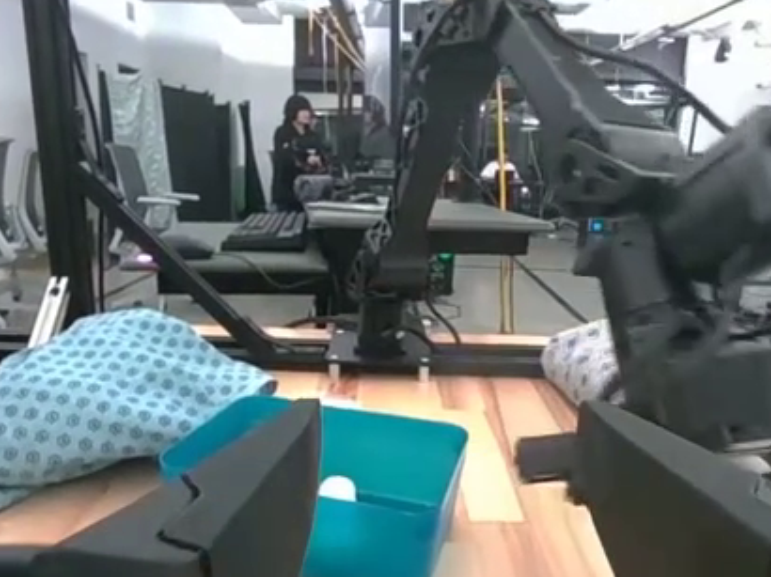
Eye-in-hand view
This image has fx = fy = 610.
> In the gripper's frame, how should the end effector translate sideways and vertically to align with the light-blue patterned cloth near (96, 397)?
left: 9.5 in and down: 6.3 in
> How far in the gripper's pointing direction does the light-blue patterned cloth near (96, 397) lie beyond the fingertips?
12.2 in
